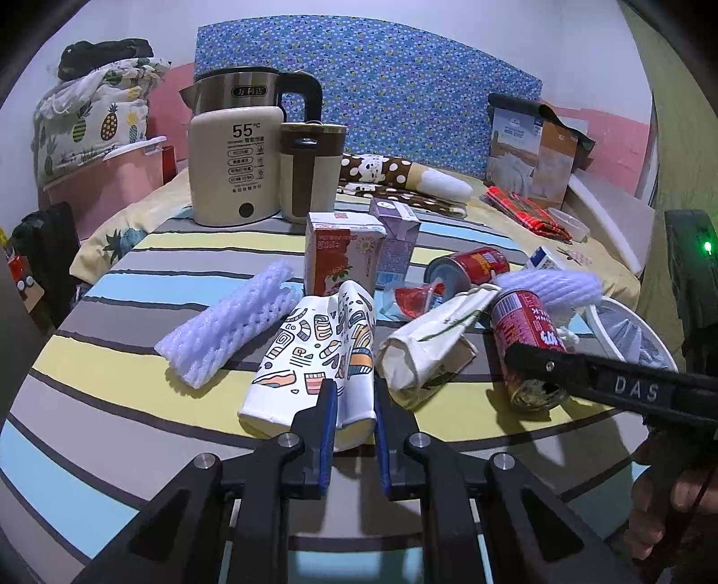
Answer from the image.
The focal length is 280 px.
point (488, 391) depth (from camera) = 172 millimetres
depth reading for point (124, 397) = 123 millimetres
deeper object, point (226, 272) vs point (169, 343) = point (226, 272)
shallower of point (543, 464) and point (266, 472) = point (266, 472)
